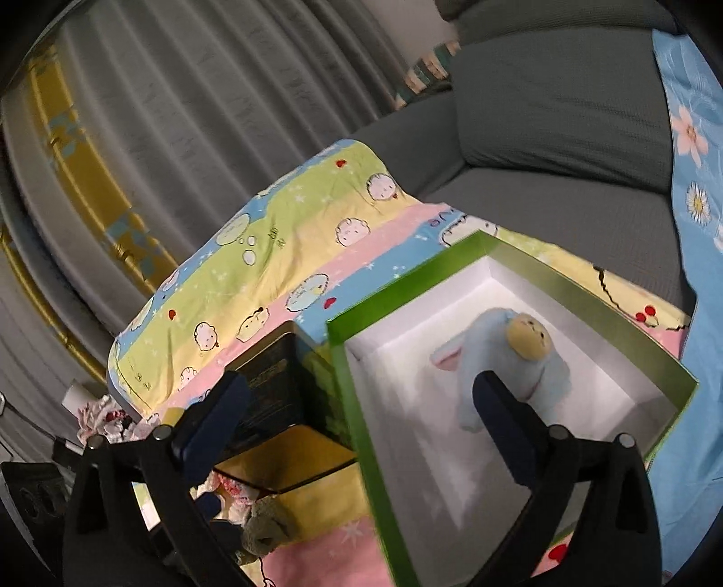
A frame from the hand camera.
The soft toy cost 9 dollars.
Input: Judging by depth only, is the black-and-gold tin near (280, 393) nearer to the viewer than point (233, 135)? True or false?
Output: true
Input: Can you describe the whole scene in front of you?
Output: I see a surface covered with a colourful cartoon-print cloth, with an open green-edged box holding a pale blue soft toy and a black and gold container beside it. Behind them are grey curtains with a gold band and a dark grey cushioned seat, with a blue floral cloth at the right. Black gripper parts show along the bottom of the view.
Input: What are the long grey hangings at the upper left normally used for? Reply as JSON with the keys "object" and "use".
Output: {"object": "curtains", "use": "covering a window to block light and give privacy"}
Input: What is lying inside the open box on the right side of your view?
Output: A pale blue plush toy
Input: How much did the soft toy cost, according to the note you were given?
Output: The soft toy cost 9 dollars.
